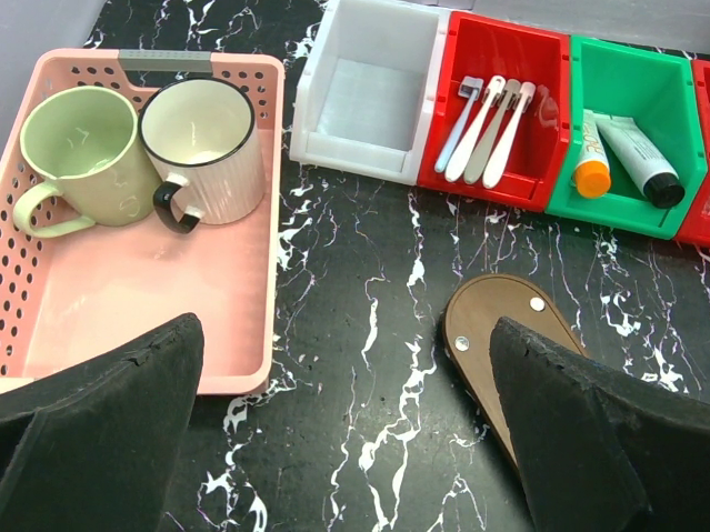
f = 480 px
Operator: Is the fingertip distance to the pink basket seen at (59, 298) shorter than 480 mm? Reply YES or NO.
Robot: YES.
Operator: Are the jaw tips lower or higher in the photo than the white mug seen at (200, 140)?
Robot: Lower.
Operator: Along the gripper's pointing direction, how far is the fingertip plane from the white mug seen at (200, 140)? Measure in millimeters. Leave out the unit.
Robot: 260
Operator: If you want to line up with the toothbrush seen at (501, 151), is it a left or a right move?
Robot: right
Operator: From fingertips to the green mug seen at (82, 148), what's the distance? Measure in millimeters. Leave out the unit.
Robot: 364
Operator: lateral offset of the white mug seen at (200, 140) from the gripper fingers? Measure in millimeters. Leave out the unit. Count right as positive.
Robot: -127
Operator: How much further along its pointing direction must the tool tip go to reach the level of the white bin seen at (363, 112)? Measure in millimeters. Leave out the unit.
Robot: 368
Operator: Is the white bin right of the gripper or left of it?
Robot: right
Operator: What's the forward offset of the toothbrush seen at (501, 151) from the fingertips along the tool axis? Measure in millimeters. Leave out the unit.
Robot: 281
